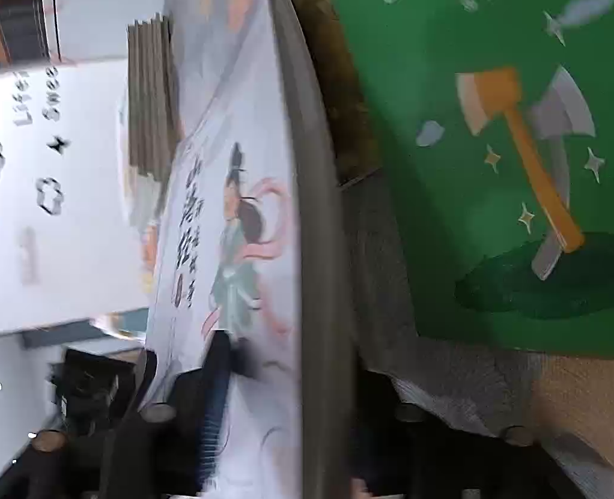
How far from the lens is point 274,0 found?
0.391 feet

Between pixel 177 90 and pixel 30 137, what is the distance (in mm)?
1628

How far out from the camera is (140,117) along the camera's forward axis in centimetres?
33.3

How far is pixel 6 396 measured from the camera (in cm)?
285.0

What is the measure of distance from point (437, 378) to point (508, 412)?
1.05 inches

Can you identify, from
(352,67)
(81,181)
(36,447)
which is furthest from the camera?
(81,181)

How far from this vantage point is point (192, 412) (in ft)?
0.254

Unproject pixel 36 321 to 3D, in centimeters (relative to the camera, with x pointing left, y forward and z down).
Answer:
(123.3, 135.9, 33.8)

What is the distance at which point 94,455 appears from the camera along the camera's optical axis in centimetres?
6.3

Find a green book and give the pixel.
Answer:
(542, 92)

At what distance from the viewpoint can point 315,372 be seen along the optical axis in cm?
8.9

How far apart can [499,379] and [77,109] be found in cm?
198.1

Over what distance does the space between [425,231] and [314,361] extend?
4.2 centimetres

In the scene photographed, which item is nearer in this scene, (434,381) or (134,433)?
(134,433)

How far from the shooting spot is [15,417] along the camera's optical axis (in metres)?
2.896

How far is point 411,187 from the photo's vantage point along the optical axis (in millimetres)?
90

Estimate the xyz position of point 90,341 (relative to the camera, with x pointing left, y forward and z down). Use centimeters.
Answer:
(241.2, 358.0, 104.7)

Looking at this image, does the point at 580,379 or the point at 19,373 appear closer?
the point at 580,379
